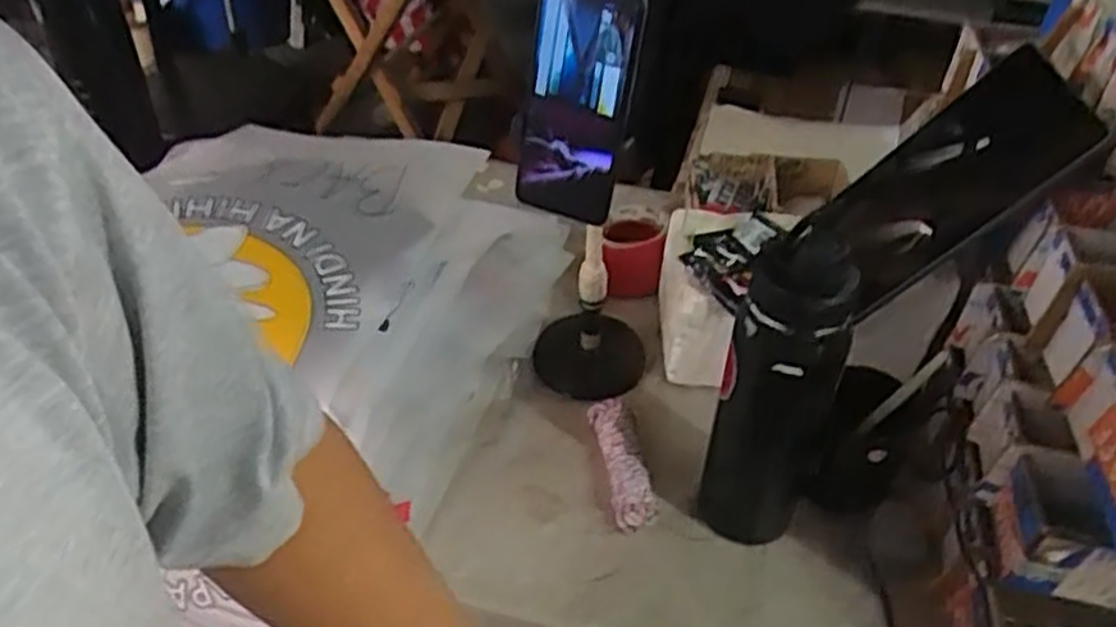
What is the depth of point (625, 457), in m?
0.71
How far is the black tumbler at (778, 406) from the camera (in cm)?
63.0
